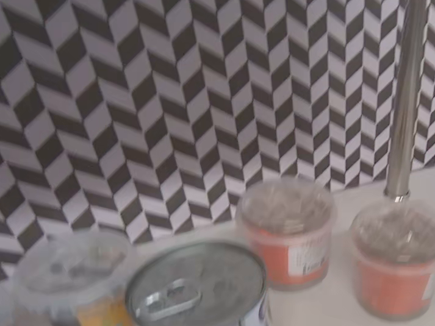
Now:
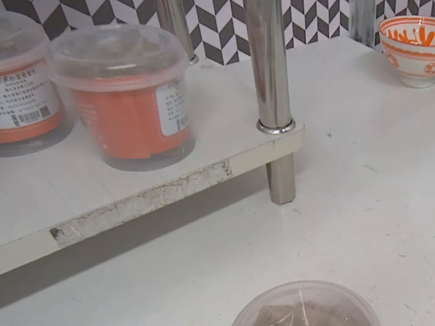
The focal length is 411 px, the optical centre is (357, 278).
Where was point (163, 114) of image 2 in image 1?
[426, 286]
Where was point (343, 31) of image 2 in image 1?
out of view
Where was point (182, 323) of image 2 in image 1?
out of view
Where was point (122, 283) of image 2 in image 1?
out of view
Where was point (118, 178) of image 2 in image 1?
out of view
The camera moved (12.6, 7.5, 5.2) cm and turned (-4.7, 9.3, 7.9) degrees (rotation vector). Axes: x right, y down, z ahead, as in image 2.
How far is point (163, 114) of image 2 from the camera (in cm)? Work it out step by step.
Same point in image 1: (426, 286)
Lens distortion: small, but non-square pixels can throw off triangulation
Estimated depth ≈ 26.4 cm
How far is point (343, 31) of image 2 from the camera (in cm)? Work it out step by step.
Same point in image 1: out of view, so can't triangulate
Estimated depth ≈ 71.2 cm
